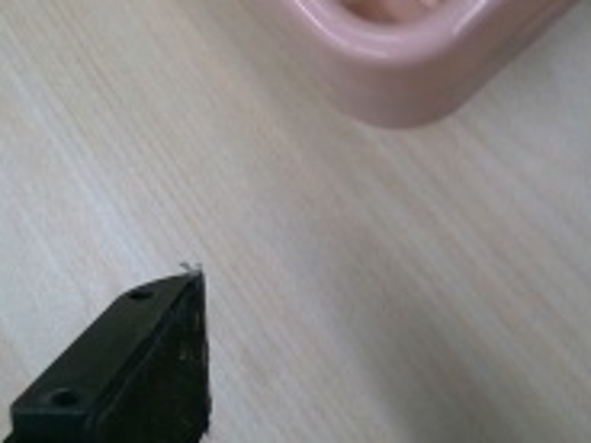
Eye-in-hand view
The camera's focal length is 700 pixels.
Out of the tray at x=444, y=33 and the surface at x=162, y=110, which is closer in?
1: the tray at x=444, y=33
2: the surface at x=162, y=110
Answer: 1
Report the depth value at the surface at x=287, y=75.
1: 23.2 cm
2: 32.8 cm
3: 11.6 cm
4: 16.4 cm
Answer: 4
Find the depth of the surface at x=220, y=162.
1: 9.1 cm
2: 16.4 cm
3: 5.1 cm
Answer: 2
From the camera, how far is the surface at x=213, y=149?
1: 24.2 cm
2: 16.5 cm
3: 52.0 cm
4: 35.5 cm
Answer: 2
Is the surface at x=377, y=399 nearer the camera than the surface at x=20, y=33, or is it the reverse?
1: the surface at x=377, y=399
2: the surface at x=20, y=33
Answer: 1
Tell me the distance between the camera and the surface at x=149, y=171.
1: 16.7 cm
2: 61.8 cm
3: 32.1 cm
4: 8.7 cm
Answer: 1
